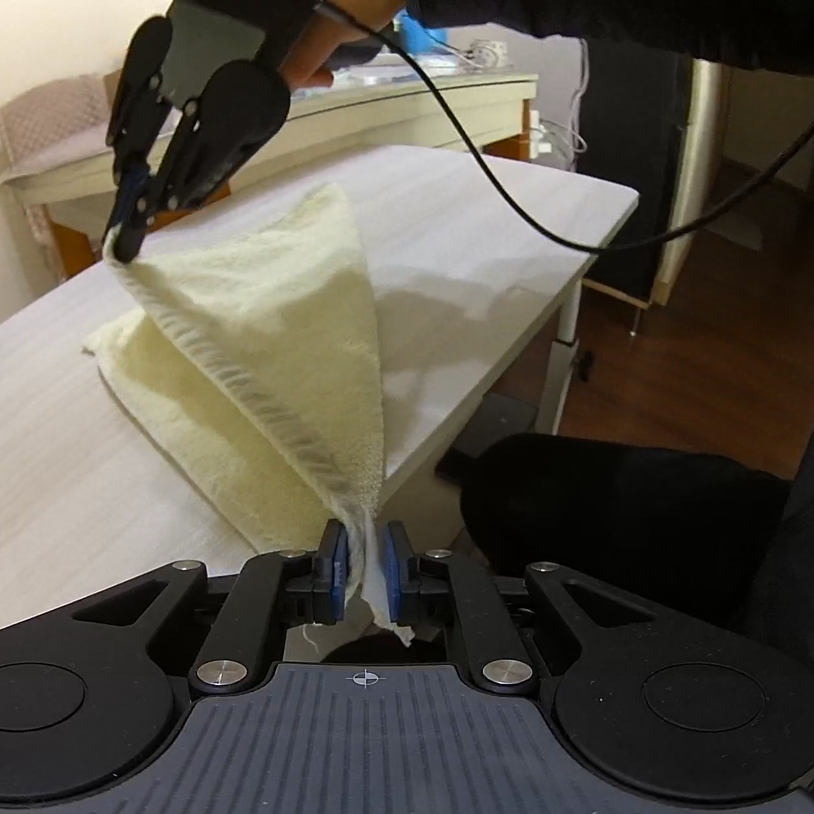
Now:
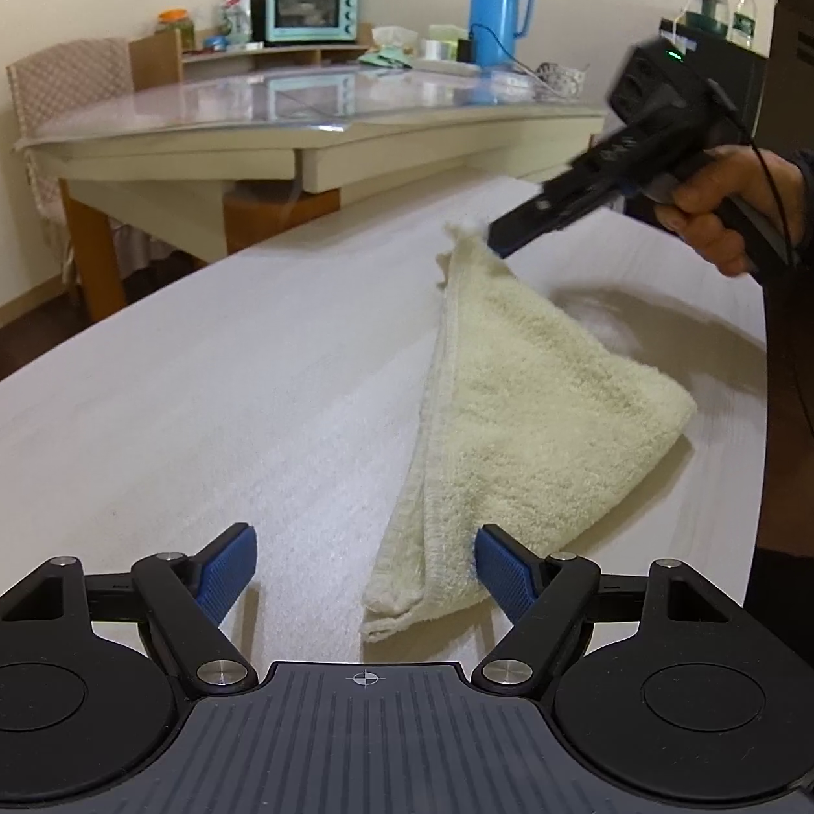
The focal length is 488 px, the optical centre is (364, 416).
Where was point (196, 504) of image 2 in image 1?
[53, 382]
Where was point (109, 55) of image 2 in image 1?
[85, 90]
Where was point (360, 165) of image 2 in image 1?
hidden
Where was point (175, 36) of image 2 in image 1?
hidden
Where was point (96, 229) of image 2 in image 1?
[81, 249]
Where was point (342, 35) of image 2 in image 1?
hidden
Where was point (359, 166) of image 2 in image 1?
hidden
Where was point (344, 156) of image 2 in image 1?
hidden
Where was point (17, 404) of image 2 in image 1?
out of view
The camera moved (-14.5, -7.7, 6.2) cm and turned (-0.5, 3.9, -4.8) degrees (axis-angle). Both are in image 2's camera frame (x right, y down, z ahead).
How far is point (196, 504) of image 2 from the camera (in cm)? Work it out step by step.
In image 1: (53, 382)
Lens distortion: too large to triangulate
Estimated depth ≈ 19.0 cm
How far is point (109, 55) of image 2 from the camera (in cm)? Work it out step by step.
In image 1: (85, 90)
Lens distortion: too large to triangulate
Estimated depth ≈ 110.2 cm
